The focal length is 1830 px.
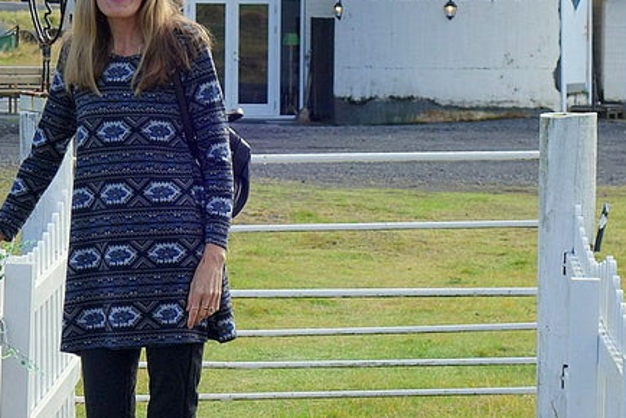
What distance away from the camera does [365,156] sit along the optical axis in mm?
6772

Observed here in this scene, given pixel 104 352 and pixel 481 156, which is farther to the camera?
pixel 481 156

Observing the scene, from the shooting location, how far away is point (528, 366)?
10888mm

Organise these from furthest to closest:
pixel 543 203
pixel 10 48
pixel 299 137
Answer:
pixel 10 48, pixel 299 137, pixel 543 203

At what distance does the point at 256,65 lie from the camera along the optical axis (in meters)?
33.7

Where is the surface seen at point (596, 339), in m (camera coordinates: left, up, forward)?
(-0.74, -0.34, 4.81)

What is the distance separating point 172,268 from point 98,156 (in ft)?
1.09

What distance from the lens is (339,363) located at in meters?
7.57

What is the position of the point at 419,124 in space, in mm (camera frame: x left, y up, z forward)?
(-1842, 1470, 31910)

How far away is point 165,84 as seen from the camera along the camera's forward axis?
441 cm

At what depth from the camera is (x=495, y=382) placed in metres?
10.2

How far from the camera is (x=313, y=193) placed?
1970 centimetres

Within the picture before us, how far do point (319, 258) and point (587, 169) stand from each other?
8.64 meters

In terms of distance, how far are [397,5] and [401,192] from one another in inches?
496

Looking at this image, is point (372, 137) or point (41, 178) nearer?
point (41, 178)

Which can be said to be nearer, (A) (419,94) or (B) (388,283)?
(B) (388,283)

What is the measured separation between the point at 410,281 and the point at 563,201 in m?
7.45

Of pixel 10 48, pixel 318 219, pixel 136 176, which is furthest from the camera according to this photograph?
pixel 10 48

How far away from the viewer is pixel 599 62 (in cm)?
3525

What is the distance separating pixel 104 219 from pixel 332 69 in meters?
29.5

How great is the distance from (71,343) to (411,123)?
91.7 ft

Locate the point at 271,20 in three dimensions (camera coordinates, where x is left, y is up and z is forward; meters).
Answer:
(0.76, 3.48, 33.68)

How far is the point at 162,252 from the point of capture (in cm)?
437
